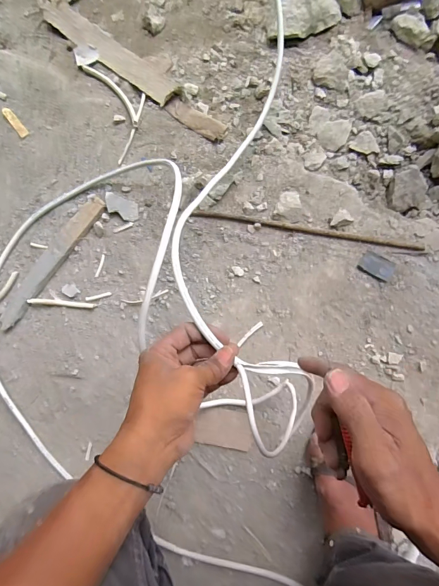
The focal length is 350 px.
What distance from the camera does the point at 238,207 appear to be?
0.561m

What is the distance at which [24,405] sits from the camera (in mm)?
577

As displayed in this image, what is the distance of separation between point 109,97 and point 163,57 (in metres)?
0.112

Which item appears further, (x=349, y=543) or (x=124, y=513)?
(x=349, y=543)

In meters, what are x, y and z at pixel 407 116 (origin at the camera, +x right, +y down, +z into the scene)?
(0.303, -0.285, 0.569)

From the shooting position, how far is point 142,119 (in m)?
0.580

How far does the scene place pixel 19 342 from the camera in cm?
58.7

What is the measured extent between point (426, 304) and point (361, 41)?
445 millimetres

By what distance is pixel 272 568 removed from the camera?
0.525 meters

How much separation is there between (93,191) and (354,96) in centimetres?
45.0

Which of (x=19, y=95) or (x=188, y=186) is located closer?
(x=188, y=186)

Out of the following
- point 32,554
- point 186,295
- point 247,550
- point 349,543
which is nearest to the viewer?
point 32,554

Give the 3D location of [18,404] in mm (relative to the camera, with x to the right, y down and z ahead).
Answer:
(-328, 181, 575)

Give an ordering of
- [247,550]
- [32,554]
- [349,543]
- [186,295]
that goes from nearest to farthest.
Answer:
[32,554], [186,295], [349,543], [247,550]

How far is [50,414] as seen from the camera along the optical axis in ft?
1.884

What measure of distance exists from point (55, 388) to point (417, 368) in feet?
1.847

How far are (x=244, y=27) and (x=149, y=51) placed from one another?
0.540 ft

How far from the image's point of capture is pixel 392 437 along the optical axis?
0.244 m

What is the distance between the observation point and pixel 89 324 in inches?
22.67

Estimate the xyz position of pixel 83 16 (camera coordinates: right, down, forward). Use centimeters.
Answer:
(-23.7, -48.3, 61.6)

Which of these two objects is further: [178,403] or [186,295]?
[186,295]

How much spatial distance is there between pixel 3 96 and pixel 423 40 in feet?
2.333

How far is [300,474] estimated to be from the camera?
0.530 metres
